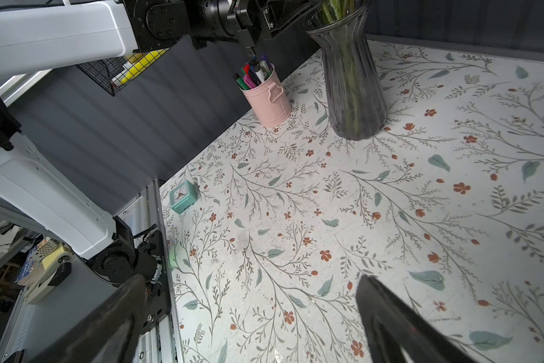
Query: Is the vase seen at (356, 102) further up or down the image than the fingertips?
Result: up
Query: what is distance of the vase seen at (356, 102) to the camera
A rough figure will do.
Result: ~36 cm
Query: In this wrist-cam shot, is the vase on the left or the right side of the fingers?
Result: right
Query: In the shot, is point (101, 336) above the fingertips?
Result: no
